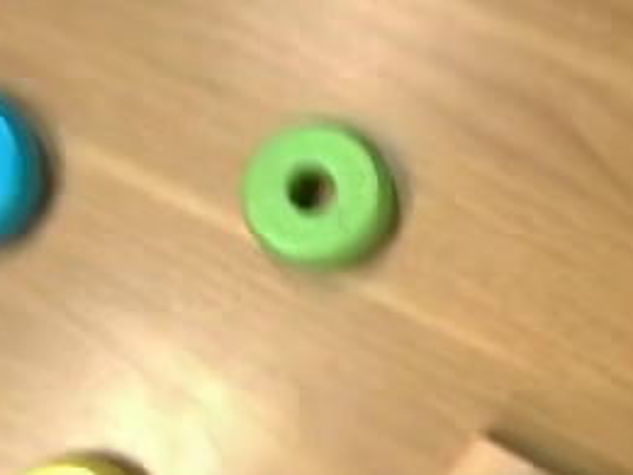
Operator: Taking 14 centimetres as the threshold, is pixel (497, 305) beyond it from the camera?
Robot: Yes.
Operator: Pixel (361, 76) and pixel (144, 30): distance? Round it. Reply in plain English.
Robot: About 9 centimetres apart.
Operator: Depth to pixel (444, 274), please. Round it. Reply in plain English.
Robot: About 34 centimetres from the camera.
Operator: Checking: how far is pixel (629, 473) from pixel (419, 429)? Round it. Reply in plain English.
Robot: Roughly 8 centimetres.
Operator: Pixel (144, 30) is how far from the camera? Round it. Reply in plain English.
Robot: Depth: 38 centimetres.
Operator: Pixel (419, 429) is how far from the camera? Round it. Reply in plain English.
Robot: Maybe 33 centimetres.
